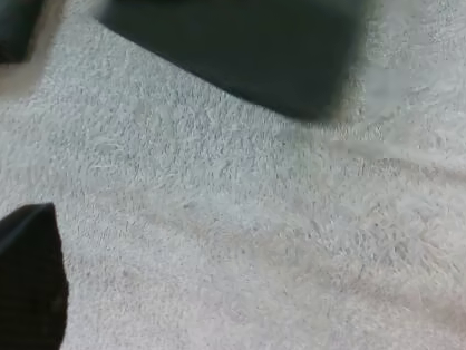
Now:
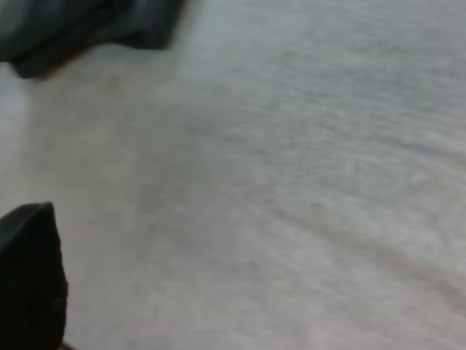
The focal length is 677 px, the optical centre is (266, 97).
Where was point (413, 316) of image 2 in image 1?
[287, 302]
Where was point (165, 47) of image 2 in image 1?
[20, 60]
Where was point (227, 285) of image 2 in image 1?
[103, 299]
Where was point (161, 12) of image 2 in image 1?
[11, 24]
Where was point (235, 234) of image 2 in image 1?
[107, 245]
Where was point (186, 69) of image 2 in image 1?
[44, 81]
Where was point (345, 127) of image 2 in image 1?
[210, 125]
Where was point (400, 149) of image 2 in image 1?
[265, 141]
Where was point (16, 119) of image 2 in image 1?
out of view
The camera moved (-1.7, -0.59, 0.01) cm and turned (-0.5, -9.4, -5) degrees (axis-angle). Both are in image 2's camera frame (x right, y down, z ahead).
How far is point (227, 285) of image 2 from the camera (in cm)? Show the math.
Match in image 1: (103, 299)
Lens distortion: small
Corrected for the turn = (103, 299) rotated by (0.5, 9.4, 5) degrees = (201, 277)
Parallax in x = 201 - 227 = -26 px
Pixels from centre = 201 - 266 = -65 px
Depth = (focal length * move right - pixels from centre * move ahead) / parallax = (677 * (-1.7) - (-65) * 0.01) / (-26) = (-1150.9 - (-0.65)) / (-26) = -1150.25 / (-26) = 44.2 cm
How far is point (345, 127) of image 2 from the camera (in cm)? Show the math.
Match in image 1: (210, 125)
Lens distortion: small
Corrected for the turn = (210, 125) rotated by (0.5, 9.4, 5) degrees = (319, 119)
Parallax in x = 319 - 345 = -26 px
Pixels from centre = 319 - 266 = 53 px
Depth = (focal length * move right - pixels from centre * move ahead) / parallax = (677 * (-1.7) - 53 * 0.01) / (-26) = (-1150.9 - 0.53) / (-26) = -1151.43 / (-26) = 44.3 cm
